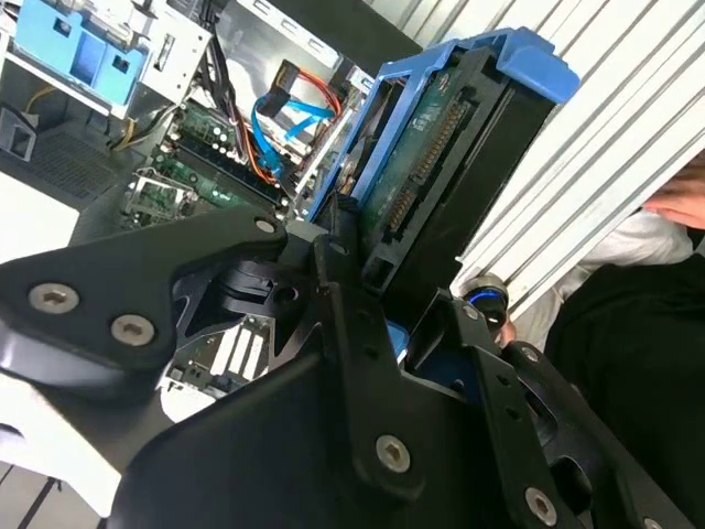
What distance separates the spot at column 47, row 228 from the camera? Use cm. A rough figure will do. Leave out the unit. 40
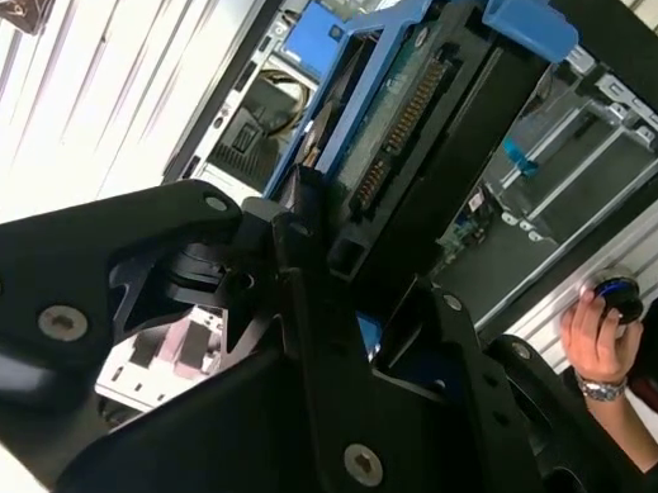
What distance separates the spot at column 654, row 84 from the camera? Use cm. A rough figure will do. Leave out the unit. 38
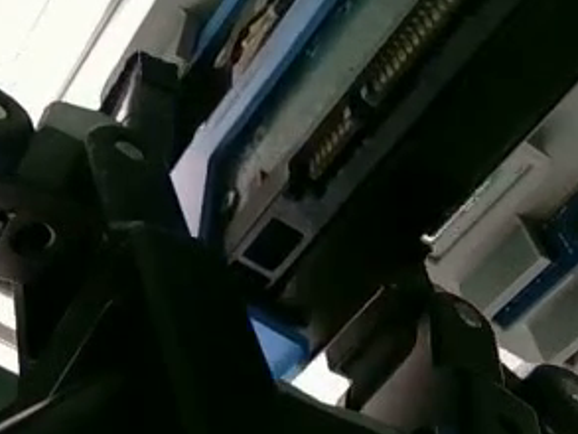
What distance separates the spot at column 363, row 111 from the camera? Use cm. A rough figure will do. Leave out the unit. 10
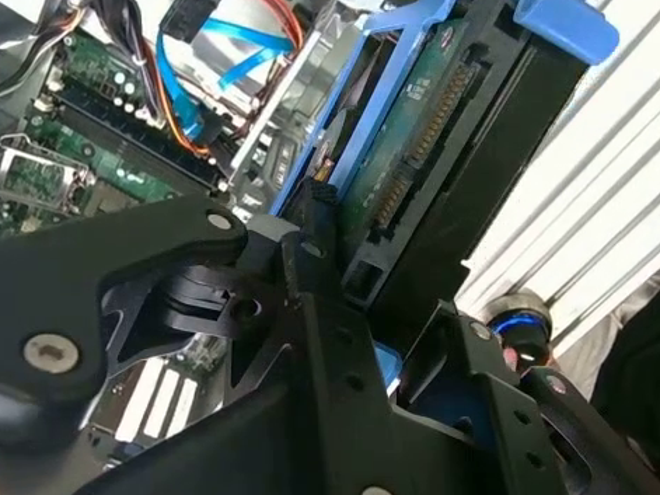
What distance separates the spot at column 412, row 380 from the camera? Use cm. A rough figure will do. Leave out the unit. 12
